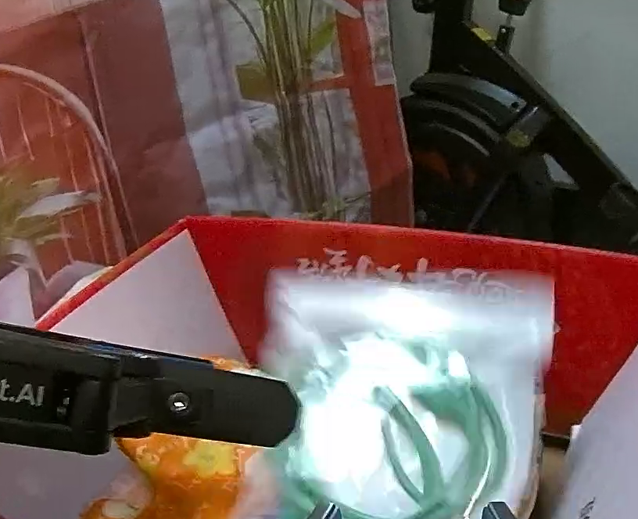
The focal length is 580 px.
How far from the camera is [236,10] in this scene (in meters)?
0.75

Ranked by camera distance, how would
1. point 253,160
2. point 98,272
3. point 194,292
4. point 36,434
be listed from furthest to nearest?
point 253,160
point 98,272
point 194,292
point 36,434

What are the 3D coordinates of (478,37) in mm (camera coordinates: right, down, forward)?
(255, -393, 936)

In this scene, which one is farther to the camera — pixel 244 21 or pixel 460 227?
pixel 460 227

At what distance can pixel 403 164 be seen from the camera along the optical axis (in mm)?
1018

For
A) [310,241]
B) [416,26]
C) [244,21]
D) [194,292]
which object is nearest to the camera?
[310,241]

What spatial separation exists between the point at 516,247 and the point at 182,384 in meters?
0.19

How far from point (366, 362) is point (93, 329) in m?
0.19

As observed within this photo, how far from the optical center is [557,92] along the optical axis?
113.3cm

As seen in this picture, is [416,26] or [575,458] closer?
[575,458]

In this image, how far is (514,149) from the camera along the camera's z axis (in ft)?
3.10

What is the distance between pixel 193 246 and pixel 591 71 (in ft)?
3.26

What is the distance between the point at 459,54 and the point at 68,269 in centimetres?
72.7

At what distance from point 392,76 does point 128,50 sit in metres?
0.46

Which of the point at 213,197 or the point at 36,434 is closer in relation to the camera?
the point at 36,434

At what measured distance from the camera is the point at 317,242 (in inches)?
13.08

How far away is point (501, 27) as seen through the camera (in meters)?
0.90

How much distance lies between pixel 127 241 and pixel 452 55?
644 mm

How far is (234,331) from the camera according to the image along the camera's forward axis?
0.41 meters

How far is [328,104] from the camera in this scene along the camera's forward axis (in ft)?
2.93

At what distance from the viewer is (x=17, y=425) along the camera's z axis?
0.10 metres

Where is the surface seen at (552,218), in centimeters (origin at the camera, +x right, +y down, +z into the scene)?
(41.0, -8.5, 98.9)

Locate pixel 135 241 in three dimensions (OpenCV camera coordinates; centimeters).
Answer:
(-23.8, -3.0, 73.6)
